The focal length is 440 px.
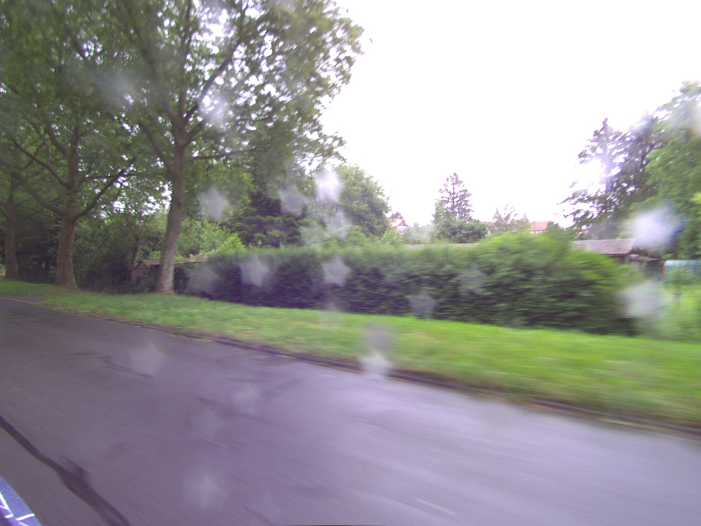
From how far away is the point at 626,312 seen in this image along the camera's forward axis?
44.6ft

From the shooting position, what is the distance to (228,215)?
2532cm

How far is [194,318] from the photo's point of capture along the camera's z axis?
1001 cm

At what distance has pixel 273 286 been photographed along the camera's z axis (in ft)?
64.7

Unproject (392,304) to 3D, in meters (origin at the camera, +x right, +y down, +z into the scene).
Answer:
(1.47, 1.41, 15.31)

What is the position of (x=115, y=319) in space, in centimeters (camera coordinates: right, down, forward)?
(-629, 147, 1149)

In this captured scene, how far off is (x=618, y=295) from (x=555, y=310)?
2293mm

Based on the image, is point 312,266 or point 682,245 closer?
point 312,266

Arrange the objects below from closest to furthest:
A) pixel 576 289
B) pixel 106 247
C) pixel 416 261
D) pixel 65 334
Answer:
pixel 65 334 → pixel 576 289 → pixel 416 261 → pixel 106 247

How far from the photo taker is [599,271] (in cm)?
1236

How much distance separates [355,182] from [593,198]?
37118 mm

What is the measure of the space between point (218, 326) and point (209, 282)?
1504 cm

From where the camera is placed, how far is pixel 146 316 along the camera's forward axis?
10.9 metres

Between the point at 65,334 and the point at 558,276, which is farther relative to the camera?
the point at 558,276

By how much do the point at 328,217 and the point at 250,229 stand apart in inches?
1178

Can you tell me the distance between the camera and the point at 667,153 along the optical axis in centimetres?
3356

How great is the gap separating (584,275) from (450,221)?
147 ft

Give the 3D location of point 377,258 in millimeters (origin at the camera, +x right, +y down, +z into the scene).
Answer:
(971, -144, 16215)

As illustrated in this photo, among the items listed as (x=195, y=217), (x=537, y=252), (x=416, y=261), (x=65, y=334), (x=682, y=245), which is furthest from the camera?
(x=682, y=245)

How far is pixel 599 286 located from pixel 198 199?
21562 mm

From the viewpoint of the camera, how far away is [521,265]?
506 inches

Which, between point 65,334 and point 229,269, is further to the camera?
point 229,269

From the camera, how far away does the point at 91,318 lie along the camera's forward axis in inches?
476
